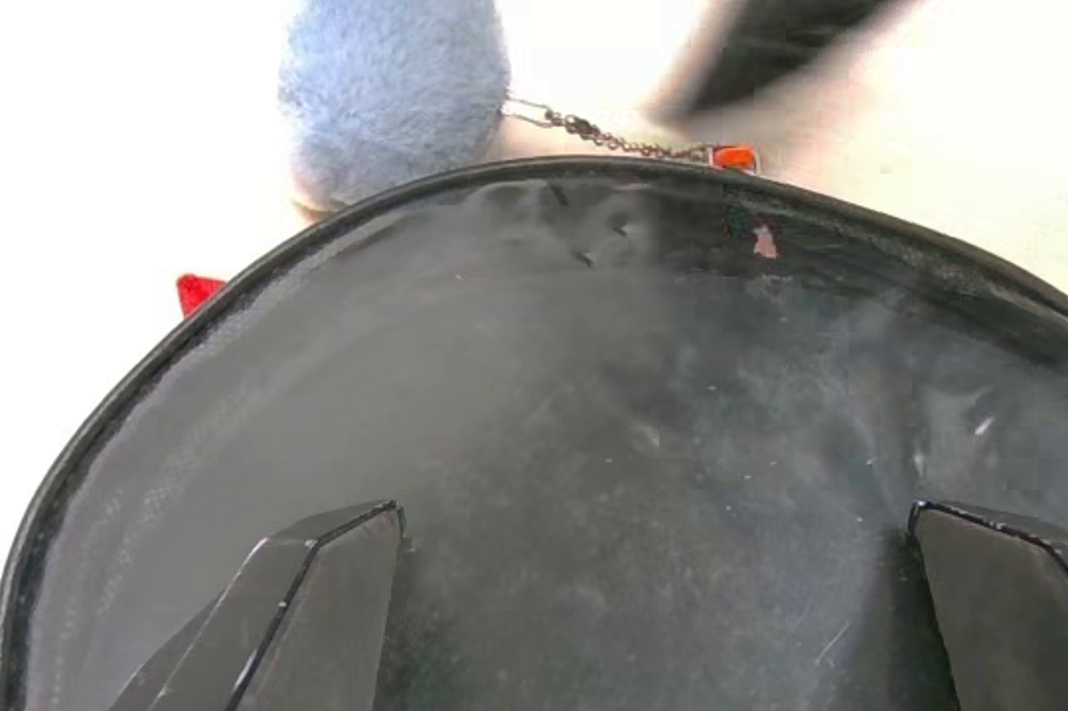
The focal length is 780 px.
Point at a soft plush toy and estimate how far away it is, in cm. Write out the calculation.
Location: (395, 68)
Endpoints: (281, 97), (504, 97)
Apparent span = 504 - 281 = 223 px
True span ≈ 3.9 cm
Distance from the camera = focal length · true span / apparent span = 780 · 3.9 / 223 = 13.6 cm
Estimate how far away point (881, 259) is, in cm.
13.7
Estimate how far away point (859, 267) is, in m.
0.137
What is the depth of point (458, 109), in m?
0.137
